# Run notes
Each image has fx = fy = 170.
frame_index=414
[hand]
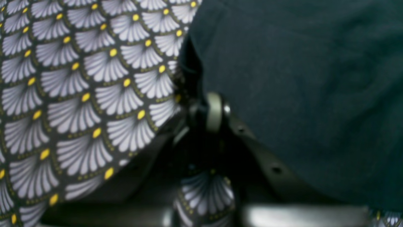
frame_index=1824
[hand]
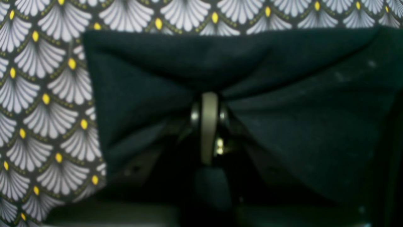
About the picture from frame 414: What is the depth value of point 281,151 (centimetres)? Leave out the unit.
11.5

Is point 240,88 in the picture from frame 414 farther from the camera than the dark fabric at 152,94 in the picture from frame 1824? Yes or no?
Yes

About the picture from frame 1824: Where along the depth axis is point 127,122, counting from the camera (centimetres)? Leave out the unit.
10.7

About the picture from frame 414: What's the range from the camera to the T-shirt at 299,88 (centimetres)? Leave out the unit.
13.3

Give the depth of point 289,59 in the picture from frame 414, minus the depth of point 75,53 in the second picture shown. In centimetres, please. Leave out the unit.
3.7

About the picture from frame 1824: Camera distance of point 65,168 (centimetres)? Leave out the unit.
11.3

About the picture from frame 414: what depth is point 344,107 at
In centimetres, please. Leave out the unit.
12.9

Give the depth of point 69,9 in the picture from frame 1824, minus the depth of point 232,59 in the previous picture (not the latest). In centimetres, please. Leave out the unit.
-3.6

